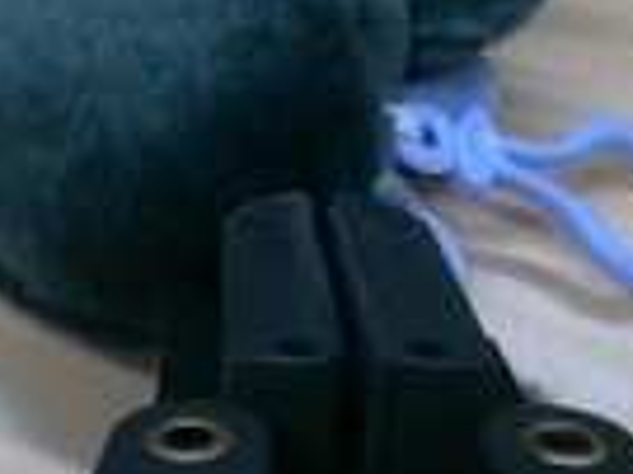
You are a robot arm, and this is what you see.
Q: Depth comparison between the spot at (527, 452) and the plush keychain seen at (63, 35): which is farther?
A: the plush keychain seen at (63, 35)
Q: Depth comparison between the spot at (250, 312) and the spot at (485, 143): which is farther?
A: the spot at (485, 143)
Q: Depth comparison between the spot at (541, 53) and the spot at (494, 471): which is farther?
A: the spot at (541, 53)
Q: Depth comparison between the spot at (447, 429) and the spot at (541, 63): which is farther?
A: the spot at (541, 63)
